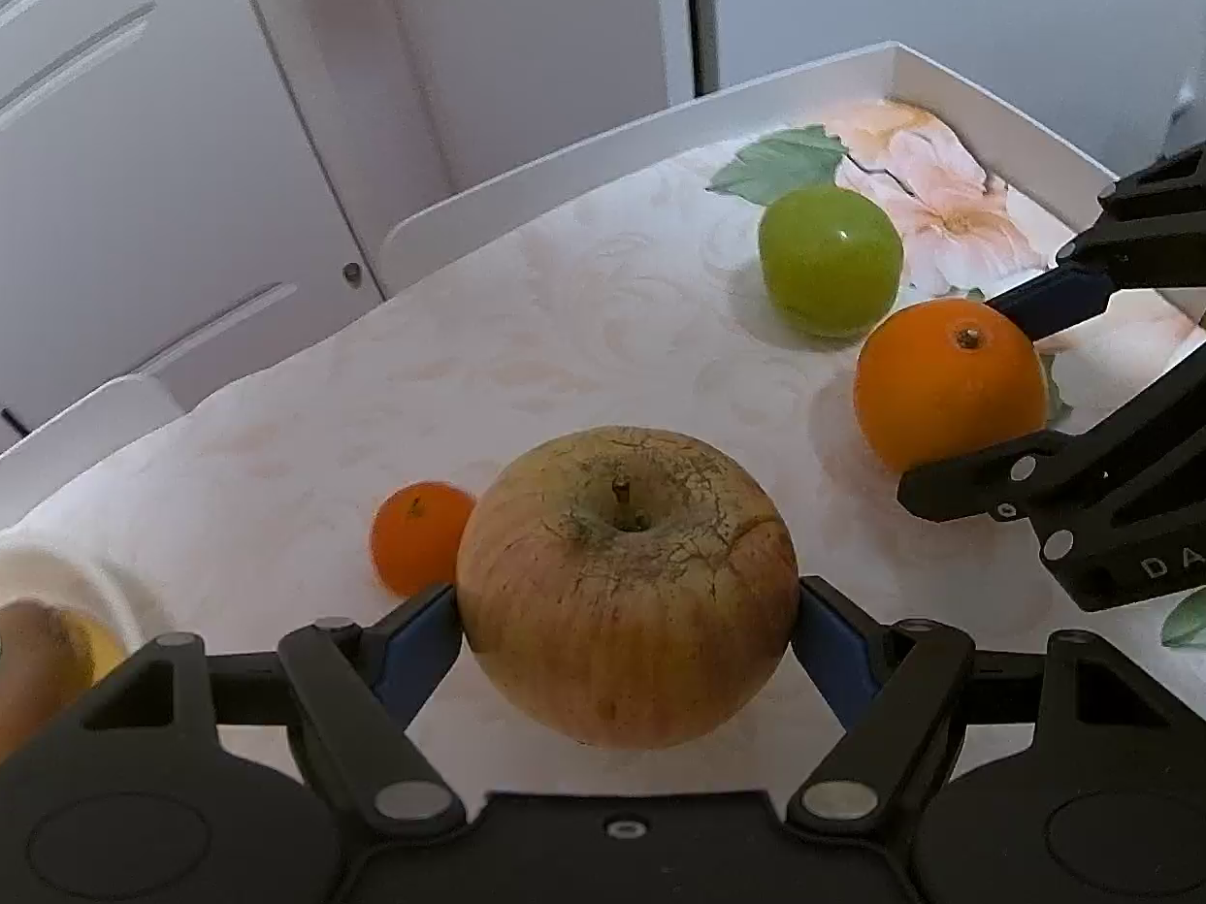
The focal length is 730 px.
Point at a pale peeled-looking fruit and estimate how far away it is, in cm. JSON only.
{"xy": [616, 635], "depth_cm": 11.9}
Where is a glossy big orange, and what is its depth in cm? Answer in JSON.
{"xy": [951, 381], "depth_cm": 18.1}
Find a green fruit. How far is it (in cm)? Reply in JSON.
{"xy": [831, 254], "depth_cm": 22.1}
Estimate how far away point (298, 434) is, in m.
0.252
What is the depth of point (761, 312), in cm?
26.2
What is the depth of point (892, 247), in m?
0.226
